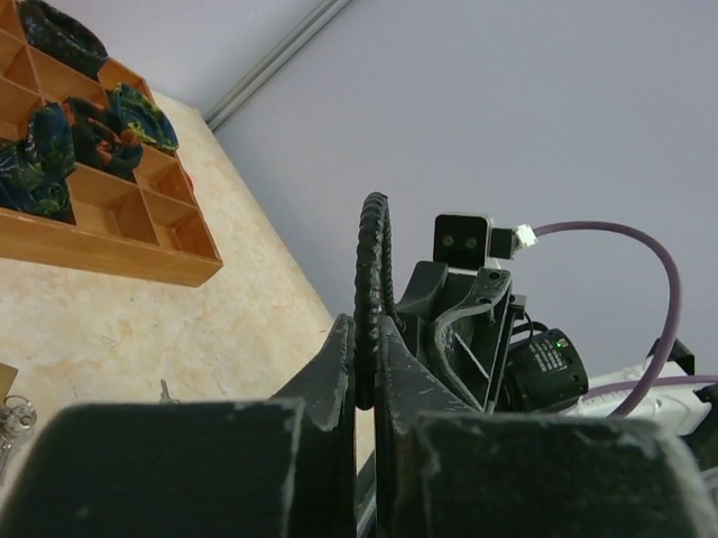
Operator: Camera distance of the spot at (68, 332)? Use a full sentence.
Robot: The spot at (68, 332) lies at roughly 0.358 meters from the camera.
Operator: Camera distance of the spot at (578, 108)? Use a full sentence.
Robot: The spot at (578, 108) lies at roughly 0.699 meters from the camera.
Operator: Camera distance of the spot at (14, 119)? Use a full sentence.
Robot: The spot at (14, 119) lies at roughly 0.431 meters from the camera.
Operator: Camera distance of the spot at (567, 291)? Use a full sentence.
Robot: The spot at (567, 291) lies at roughly 0.718 meters from the camera.
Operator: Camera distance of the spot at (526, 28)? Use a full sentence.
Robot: The spot at (526, 28) lies at roughly 0.721 meters from the camera.
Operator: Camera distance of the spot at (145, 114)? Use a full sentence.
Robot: The spot at (145, 114) lies at roughly 0.573 meters from the camera.
